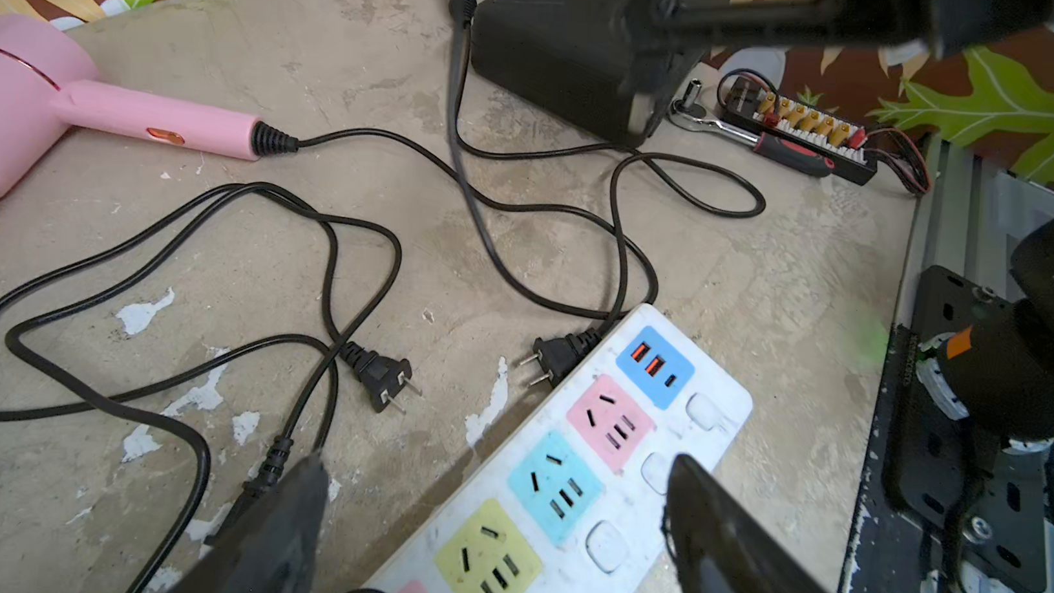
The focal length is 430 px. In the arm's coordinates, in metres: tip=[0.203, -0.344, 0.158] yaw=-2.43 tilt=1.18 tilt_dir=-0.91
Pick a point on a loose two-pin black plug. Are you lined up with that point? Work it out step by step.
Loose two-pin black plug: at (557, 355)
Where the gripper would land if lowered vertically: (471, 555)
Offset right in the image ≈ 0.048 m
Offset up in the image ≈ 0.094 m
Image right, in the arm's axes = (cos(yaw), sin(yaw)) = (cos(-2.43), sin(-2.43)) = (-0.757, -0.653)
Image up, in the arm's axes = (-sin(yaw), cos(yaw)) = (0.653, -0.757)
Move = offset right × image right + offset up × image up = 0.048 × (-0.757, -0.653) + 0.094 × (0.653, -0.757) = (0.025, -0.103) m
Target = tip + move = (0.203, -0.344) + (0.025, -0.103) = (0.228, -0.447) m
Length of the move = √(0.025² + (-0.103)²) = 0.106 m
Lined up (within 0.02 m)? 0.106 ≥ 0.02, so no
